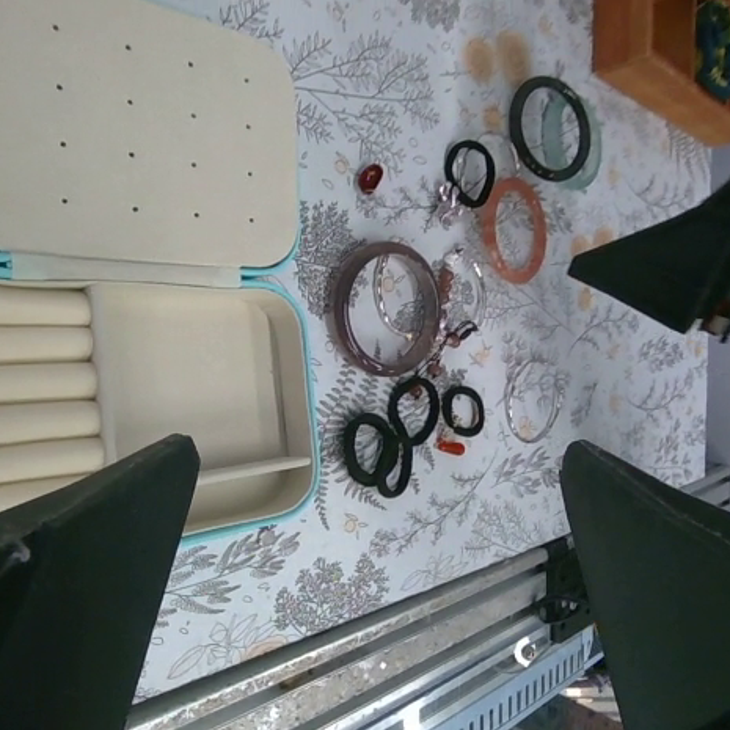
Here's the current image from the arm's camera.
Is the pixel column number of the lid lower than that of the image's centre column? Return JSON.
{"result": "yes"}
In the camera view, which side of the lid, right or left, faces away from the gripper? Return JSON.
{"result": "left"}
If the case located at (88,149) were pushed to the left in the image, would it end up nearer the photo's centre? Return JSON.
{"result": "no"}
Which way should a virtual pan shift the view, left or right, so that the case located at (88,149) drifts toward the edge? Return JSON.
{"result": "right"}
